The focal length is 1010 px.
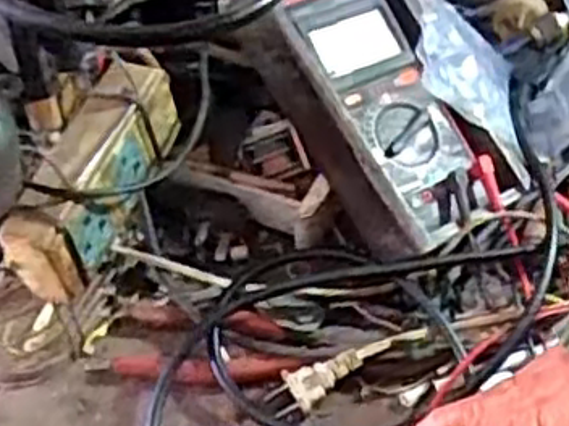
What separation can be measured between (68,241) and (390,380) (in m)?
0.204

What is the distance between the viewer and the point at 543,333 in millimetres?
594

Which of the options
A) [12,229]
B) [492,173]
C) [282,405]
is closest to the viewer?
[12,229]

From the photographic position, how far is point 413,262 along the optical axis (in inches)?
23.89

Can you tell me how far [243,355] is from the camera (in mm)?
595

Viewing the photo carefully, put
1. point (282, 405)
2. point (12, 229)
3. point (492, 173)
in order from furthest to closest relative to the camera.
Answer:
1. point (492, 173)
2. point (282, 405)
3. point (12, 229)

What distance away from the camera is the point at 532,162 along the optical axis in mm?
670

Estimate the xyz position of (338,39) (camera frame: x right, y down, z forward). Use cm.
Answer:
(3.6, -11.6, 67.4)

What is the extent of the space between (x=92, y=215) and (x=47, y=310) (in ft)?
0.287

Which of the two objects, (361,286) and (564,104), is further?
(564,104)

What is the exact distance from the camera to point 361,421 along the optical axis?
0.579 meters

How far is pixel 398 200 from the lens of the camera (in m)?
0.612

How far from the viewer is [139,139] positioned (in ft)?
1.846

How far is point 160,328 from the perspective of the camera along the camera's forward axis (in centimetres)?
62.4

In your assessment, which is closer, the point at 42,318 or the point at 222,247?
the point at 42,318

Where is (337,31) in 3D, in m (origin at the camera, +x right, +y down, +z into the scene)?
(0.035, -0.121, 0.668)

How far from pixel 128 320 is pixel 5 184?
0.211 m

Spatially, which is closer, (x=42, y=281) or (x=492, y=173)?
(x=42, y=281)

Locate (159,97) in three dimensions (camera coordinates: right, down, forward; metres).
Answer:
(-0.071, -0.066, 0.575)

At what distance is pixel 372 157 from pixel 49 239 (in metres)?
0.212

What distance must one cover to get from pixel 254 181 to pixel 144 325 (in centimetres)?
11.6

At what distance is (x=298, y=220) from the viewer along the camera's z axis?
0.650 m
